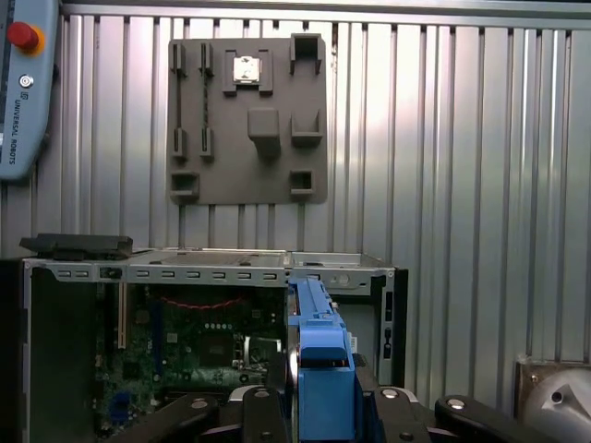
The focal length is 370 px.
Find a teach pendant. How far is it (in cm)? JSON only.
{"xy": [23, 82], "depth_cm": 44.6}
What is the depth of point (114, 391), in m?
0.470
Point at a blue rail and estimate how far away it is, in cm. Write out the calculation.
Location: (319, 355)
Opposite edges: (299, 361), (352, 356)
Apparent size = √((352 - 299)² + (361 - 356)²) = 53 px
Physical size ≈ 2.0 cm
Depth = focal length × physical size / apparent size = 370 × 2.0 / 53 = 14.0 cm
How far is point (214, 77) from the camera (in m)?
0.476
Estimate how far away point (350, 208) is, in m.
0.492
